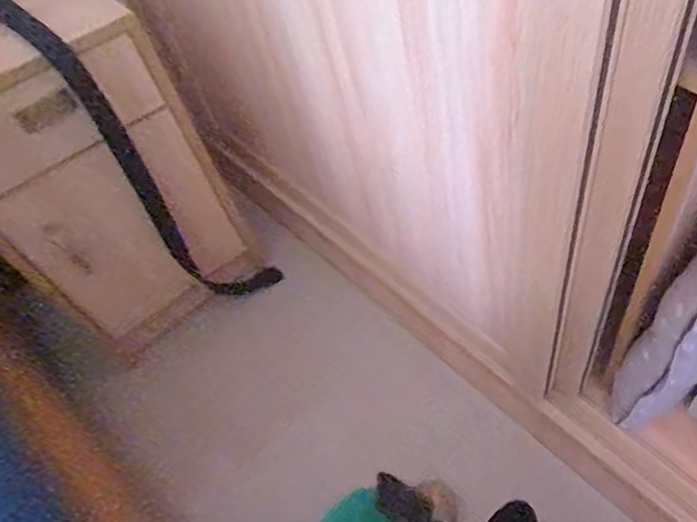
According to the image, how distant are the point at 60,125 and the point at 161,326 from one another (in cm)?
48.3

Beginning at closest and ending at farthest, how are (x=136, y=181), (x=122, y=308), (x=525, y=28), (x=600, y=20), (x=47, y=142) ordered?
1. (x=600, y=20)
2. (x=525, y=28)
3. (x=47, y=142)
4. (x=136, y=181)
5. (x=122, y=308)

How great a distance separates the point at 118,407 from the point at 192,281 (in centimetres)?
28.5

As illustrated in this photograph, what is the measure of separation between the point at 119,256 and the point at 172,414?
1.175 ft

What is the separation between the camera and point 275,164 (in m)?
1.279

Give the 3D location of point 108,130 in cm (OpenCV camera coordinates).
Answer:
(-34.0, -19.1, 101.0)

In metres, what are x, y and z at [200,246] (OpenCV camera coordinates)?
(-0.288, -0.026, 1.349)

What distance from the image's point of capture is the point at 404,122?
874 mm

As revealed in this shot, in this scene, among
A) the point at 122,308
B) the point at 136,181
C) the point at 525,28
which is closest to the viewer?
the point at 525,28

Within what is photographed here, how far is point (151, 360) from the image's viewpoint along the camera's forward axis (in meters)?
1.334

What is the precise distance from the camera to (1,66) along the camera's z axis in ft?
2.898

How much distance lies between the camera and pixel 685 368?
67.3cm

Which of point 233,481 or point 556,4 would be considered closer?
point 556,4

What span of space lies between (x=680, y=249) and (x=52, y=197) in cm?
92.5

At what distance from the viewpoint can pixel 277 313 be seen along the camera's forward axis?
136.3cm

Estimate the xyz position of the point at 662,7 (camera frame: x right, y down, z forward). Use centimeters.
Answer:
(22.8, -18.5, 41.0)

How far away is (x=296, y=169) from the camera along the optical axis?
1.260 meters

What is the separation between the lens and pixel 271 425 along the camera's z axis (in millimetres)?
1379

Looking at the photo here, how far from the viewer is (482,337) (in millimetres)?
1058

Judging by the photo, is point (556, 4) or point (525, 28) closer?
point (556, 4)

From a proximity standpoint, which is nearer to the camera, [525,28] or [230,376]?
[525,28]

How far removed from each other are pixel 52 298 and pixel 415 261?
2.047 ft

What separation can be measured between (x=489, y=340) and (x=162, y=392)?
0.705m
